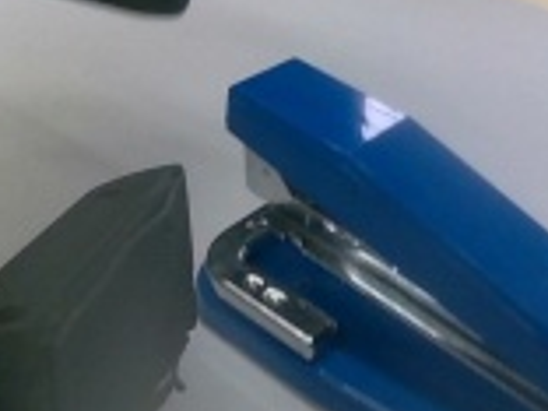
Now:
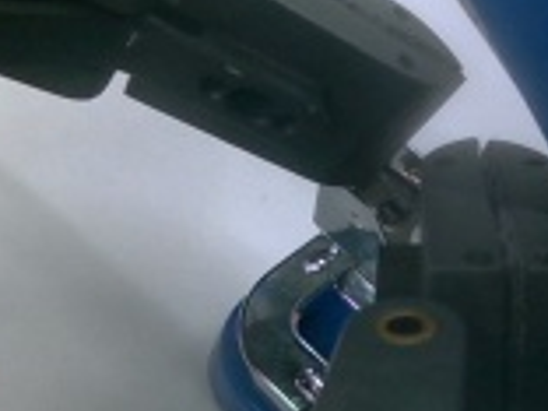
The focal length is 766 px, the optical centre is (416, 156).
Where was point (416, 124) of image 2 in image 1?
moved
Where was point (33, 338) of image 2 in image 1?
hidden
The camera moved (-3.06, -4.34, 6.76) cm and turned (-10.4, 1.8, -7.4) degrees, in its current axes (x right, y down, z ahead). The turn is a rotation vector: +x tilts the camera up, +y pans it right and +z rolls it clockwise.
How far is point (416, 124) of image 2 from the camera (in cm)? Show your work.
Same point in image 1: it moved, so can't triangulate
Depth ≈ 10.4 cm
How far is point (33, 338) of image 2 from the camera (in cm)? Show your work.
Same point in image 1: hidden, so can't triangulate
Depth ≈ 13.4 cm
